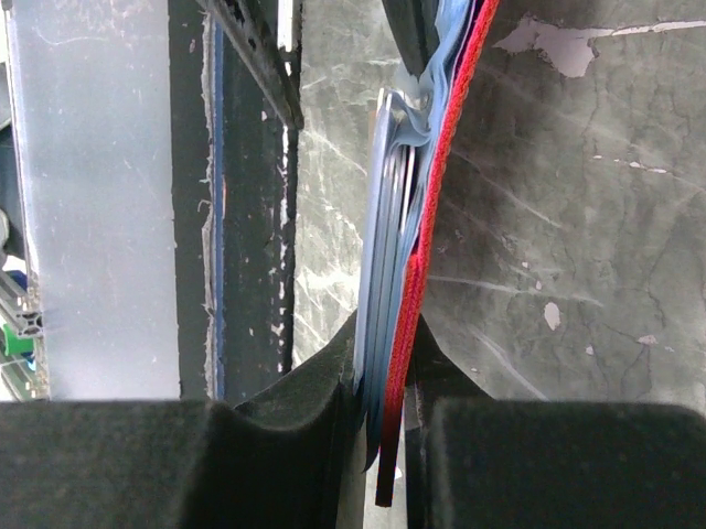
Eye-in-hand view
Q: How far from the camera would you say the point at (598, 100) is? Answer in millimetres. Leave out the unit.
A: 129
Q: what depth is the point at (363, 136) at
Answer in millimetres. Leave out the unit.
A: 199
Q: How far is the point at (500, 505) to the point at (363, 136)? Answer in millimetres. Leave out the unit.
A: 184
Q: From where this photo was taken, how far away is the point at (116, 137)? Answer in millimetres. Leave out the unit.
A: 386
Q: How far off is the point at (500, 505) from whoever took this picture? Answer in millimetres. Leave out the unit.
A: 28
